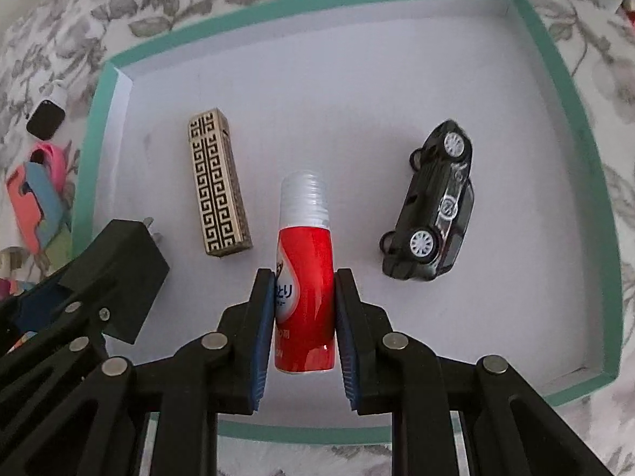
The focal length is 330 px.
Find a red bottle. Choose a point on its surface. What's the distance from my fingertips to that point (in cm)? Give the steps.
Where the fingertips would meet: pixel (303, 282), depth ≈ 12.9 cm
Red bottle: pixel (305, 270), depth ≈ 10.7 cm
Forward = object depth - fingertip depth = 10.7 - 12.9 = -2.2 cm
Right of the fingertips ≈ 0.1 cm
Down from the fingertips ≈ -1.1 cm
Straight-line distance = √(forward² + right² + down²) = √((-2.2)² + 0.1² + (-1.1)²) = 2.5 cm
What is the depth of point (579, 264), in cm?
12.3
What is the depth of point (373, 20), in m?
0.185
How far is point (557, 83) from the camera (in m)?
0.133
